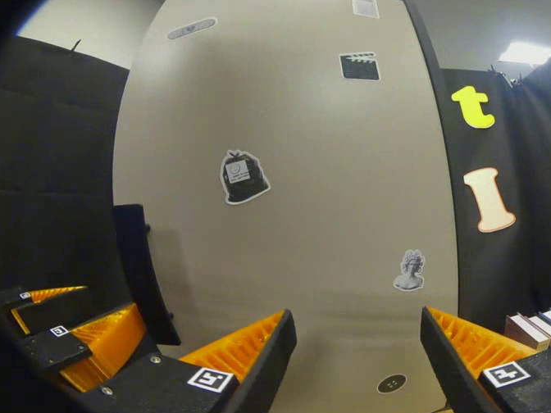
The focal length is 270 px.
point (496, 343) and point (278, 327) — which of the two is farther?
point (278, 327)

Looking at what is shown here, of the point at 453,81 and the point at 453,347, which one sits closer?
the point at 453,347

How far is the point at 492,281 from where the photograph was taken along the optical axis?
0.655 meters

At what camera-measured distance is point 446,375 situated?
7.3 centimetres

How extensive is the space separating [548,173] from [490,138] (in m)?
0.313

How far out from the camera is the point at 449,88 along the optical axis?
3.033 feet

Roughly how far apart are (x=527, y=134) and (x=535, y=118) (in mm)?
100

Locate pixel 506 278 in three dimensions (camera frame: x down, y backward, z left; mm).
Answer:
(319, -637, -794)

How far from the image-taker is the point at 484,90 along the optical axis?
85.4cm

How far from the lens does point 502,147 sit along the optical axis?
762 mm

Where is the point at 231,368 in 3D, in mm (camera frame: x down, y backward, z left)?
(76, -91, 25)

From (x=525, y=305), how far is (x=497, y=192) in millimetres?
540

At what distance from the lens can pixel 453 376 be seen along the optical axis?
6.5 centimetres

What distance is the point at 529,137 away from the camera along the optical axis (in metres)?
0.669

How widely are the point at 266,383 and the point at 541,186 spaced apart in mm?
1130

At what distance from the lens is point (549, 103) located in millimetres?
533

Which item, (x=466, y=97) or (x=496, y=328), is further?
(x=466, y=97)
